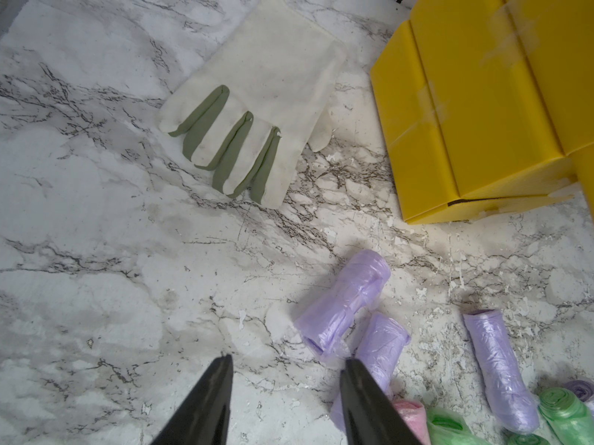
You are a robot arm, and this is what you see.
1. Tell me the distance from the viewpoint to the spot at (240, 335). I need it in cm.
21.8 centimeters
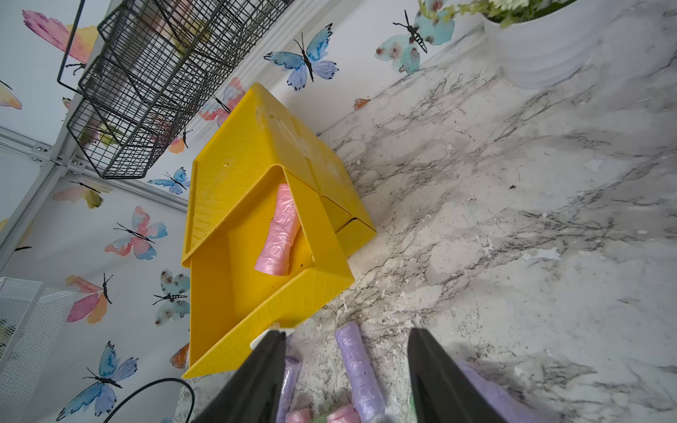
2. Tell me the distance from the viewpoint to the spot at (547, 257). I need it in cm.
26.6 centimeters
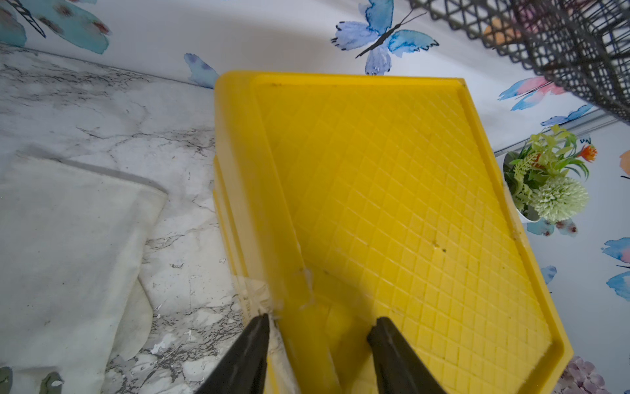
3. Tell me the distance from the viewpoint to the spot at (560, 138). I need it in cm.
34.5 centimeters
